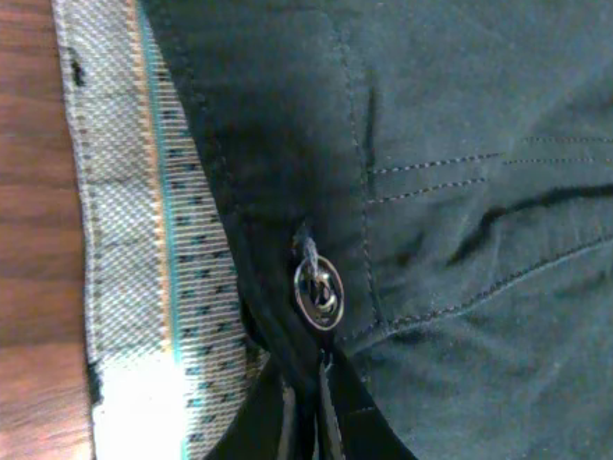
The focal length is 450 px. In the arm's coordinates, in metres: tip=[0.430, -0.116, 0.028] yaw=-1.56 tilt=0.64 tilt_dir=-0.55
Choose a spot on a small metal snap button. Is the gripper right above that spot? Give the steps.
Small metal snap button: at (315, 283)
Where the gripper would land: (271, 344)
Error right in the image ≈ 0.012 m
Error up in the image ≈ 0.016 m
Image right, in the arm's axes = (cos(yaw), sin(yaw)) = (cos(-1.56), sin(-1.56)) = (0.011, -1.000)
Image up, in the arm's axes = (-sin(yaw), cos(yaw)) = (1.000, 0.011)
Move = error right × image right + error up × image up = 0.012 × (0.011, -1.000) + 0.016 × (1.000, 0.011) = (0.016, -0.012) m
New position = tip + move = (0.430, -0.116) + (0.016, -0.012) = (0.446, -0.128) m
Distance to move = √(0.016² + (-0.012)²) = 0.02000 m
Lined up (within 0.02 m)? 0.02000 ≥ 0.02, so no
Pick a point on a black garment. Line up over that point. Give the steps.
Black garment: at (482, 110)
Where the gripper would land: (271, 344)
Error right in the image ≈ 0.073 m
Error up in the image ≈ 0.071 m
Image right, in the arm's axes = (cos(yaw), sin(yaw)) = (cos(-1.56), sin(-1.56)) = (0.011, -1.000)
Image up, in the arm's axes = (-sin(yaw), cos(yaw)) = (1.000, 0.011)
Move = error right × image right + error up × image up = 0.073 × (0.011, -1.000) + 0.071 × (1.000, 0.011) = (0.072, -0.072) m
New position = tip + move = (0.430, -0.116) + (0.072, -0.072) = (0.502, -0.188) m
Distance to move = √(0.072² + (-0.072)²) = 0.102 m
Lined up before moving (within 0.02 m)? 0.102 ≥ 0.02, so no
